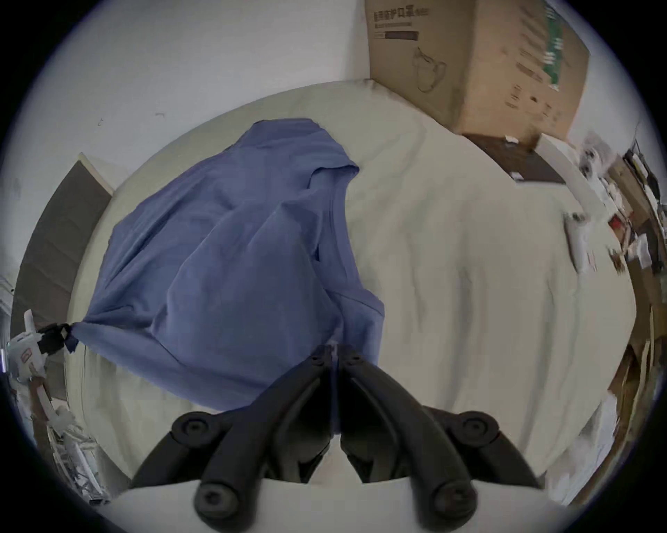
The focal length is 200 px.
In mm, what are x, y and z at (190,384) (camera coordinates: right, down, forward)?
(-145, 119, 142)

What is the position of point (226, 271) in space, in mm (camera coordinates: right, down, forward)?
(-114, 5, 191)

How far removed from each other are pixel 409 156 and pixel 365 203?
0.128 m

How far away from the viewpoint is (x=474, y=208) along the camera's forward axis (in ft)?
0.663

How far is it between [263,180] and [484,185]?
326 millimetres

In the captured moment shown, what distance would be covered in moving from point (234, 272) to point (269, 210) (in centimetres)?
8.8

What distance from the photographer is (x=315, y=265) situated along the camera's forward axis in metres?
0.183

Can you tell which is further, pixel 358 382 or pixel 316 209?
pixel 316 209

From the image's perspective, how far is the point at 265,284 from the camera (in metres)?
0.181

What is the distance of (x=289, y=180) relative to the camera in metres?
0.252

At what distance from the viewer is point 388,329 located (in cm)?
15.8

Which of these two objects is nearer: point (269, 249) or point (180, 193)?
point (269, 249)

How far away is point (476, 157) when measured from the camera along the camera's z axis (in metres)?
0.253

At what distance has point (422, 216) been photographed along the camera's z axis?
0.205m

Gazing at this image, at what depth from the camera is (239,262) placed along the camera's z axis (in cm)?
19.5

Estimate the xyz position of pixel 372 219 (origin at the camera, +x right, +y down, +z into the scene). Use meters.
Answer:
(0.043, -0.052, 0.210)

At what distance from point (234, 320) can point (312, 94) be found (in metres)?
0.683

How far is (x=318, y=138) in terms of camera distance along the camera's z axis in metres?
0.296

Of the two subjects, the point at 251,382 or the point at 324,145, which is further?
the point at 324,145

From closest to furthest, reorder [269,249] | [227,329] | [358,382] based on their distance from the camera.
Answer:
[358,382], [227,329], [269,249]

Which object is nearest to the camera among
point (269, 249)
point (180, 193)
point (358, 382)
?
point (358, 382)

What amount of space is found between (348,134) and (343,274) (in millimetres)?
280

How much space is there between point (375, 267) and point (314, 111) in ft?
1.451
